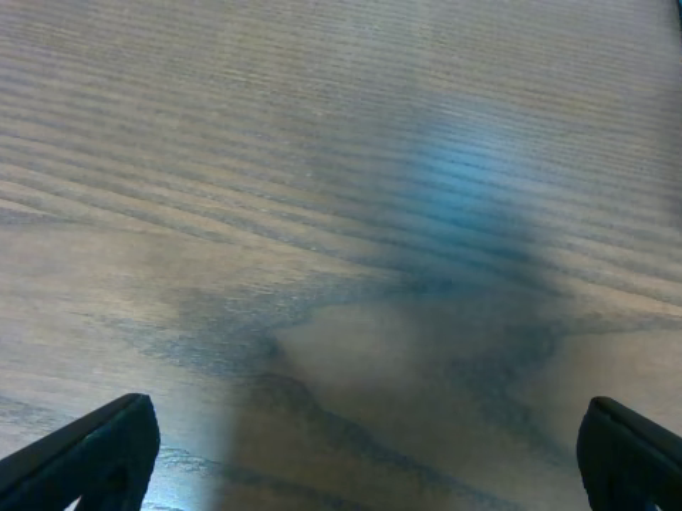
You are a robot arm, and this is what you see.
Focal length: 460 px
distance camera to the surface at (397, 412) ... 15.5 cm
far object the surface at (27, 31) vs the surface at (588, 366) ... the surface at (27, 31)
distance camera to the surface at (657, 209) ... 18.6 cm
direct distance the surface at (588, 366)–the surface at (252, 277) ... 12.7 cm
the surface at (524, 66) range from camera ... 21.1 cm
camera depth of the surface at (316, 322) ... 16.5 cm
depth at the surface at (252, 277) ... 17.0 cm
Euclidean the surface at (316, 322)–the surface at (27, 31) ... 18.1 cm
